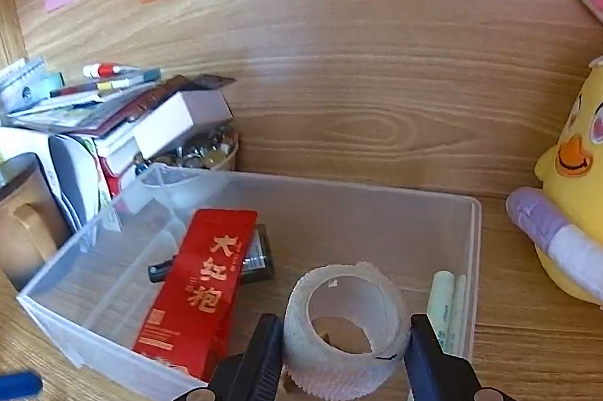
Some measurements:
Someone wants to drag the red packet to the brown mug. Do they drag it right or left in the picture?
left
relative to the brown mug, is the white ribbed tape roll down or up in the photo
down
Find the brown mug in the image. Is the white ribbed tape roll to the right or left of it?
right
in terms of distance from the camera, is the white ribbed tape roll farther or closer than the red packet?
closer
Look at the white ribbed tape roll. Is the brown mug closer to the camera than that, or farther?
farther
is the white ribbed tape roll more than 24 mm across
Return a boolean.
True
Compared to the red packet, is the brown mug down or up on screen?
up
